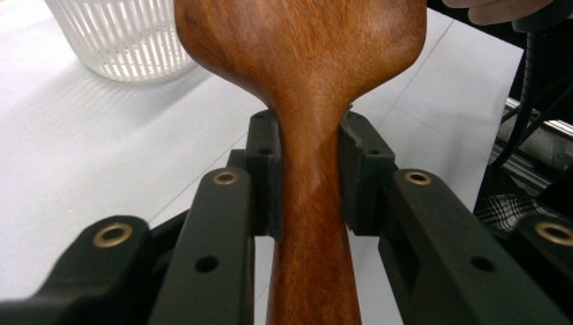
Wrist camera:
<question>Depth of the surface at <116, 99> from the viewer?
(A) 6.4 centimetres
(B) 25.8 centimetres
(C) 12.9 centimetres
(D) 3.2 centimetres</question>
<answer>B</answer>
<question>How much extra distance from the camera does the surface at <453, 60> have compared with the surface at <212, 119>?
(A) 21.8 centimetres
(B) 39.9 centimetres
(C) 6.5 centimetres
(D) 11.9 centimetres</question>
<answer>D</answer>
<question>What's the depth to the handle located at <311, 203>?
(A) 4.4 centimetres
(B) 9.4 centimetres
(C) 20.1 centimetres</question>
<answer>B</answer>
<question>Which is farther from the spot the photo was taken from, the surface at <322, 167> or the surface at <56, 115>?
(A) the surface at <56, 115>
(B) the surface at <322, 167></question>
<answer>A</answer>
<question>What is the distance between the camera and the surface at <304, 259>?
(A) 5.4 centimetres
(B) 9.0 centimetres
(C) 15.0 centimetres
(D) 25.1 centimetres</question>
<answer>B</answer>
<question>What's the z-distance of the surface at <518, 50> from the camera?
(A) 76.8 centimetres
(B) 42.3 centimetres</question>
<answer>B</answer>
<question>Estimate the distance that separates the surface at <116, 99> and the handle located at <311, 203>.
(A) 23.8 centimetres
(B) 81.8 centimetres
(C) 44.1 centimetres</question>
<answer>A</answer>
